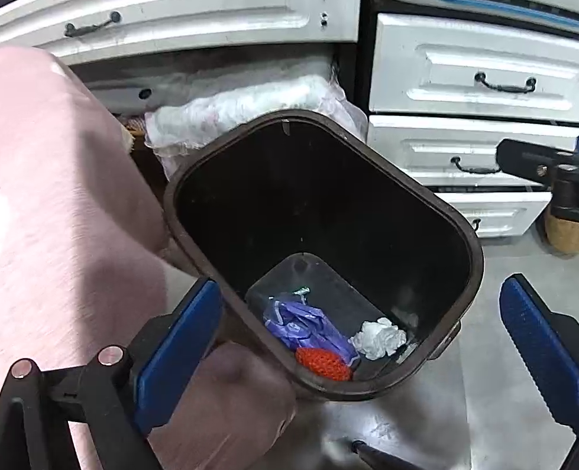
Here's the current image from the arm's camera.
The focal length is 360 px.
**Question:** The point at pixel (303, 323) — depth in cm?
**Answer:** 52.5 cm

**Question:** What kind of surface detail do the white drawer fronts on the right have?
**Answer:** Raised, molded panel borders

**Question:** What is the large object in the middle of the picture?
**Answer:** It is a dark, open bin with a few items inside.

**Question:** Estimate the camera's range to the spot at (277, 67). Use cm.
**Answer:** 54.7 cm

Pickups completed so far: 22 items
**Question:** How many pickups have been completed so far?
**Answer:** 22 items

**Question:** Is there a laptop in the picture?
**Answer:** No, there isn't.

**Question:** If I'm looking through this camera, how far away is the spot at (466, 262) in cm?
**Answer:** 30.6 cm

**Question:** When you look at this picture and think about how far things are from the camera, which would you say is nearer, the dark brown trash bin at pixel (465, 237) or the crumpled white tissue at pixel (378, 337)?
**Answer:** the dark brown trash bin

